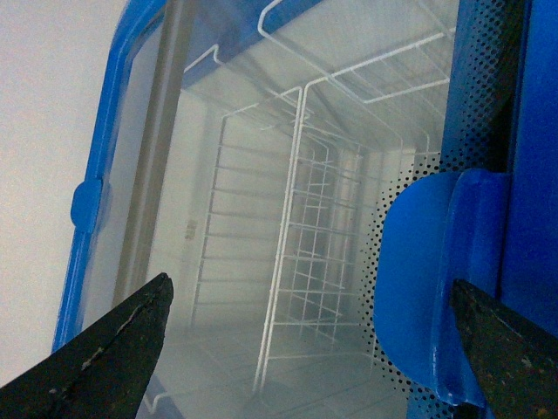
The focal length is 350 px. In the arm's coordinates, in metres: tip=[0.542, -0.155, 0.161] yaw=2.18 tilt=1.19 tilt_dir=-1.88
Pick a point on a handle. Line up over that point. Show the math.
Handle: pixel (427, 297)
Where the gripper would land: (393, 295)
Gap right in the picture ≈ 0.014 m
Gap up in the picture ≈ -0.001 m
Picture right, in the arm's axes = (cos(yaw), sin(yaw)) = (cos(2.18), sin(2.18)) = (-0.572, 0.820)
Picture up, in the arm's axes = (-sin(yaw), cos(yaw)) = (-0.820, -0.572)
Move = gap right * picture right + gap up * picture up = 0.014 * (-0.572, 0.820) + (-0.001) * (-0.820, -0.572) = (-0.007, 0.012) m
New position = tip + move = (0.542, -0.155) + (-0.007, 0.012) = (0.535, -0.143) m
Distance to move = sqrt((-0.007)^2 + 0.012^2) = 0.014 m
Lined up before the move (within 0.02 m)? 0.014 < 0.02, so yes
